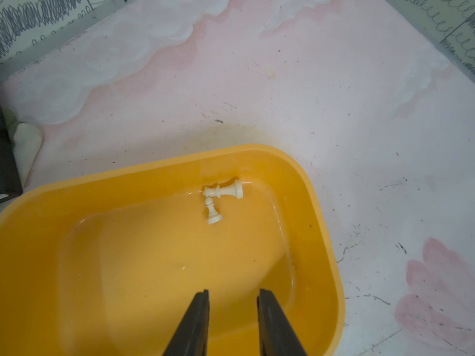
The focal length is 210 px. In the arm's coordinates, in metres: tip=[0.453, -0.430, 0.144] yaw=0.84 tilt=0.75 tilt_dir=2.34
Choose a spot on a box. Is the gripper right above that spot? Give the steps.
Box: at (33, 196)
Where the gripper would land: (226, 274)
Error right in the picture: about -0.140 m
Error up in the picture: about 0.056 m
Picture right, in the arm's axes = (cos(yaw), sin(yaw)) = (cos(0.84), sin(0.84)) = (0.667, 0.745)
Picture up, in the arm's axes = (-sin(yaw), cos(yaw)) = (-0.745, 0.667)
Move = error right * picture right + error up * picture up = -0.140 * (0.667, 0.745) + 0.056 * (-0.745, 0.667) = (-0.135, -0.067) m
Goal = tip + move = (0.453, -0.430) + (-0.135, -0.067) = (0.318, -0.497) m
Distance to move = sqrt((-0.135)^2 + (-0.067)^2) = 0.151 m
Lined up (within 0.02 m)? 0.151 >= 0.02, so no
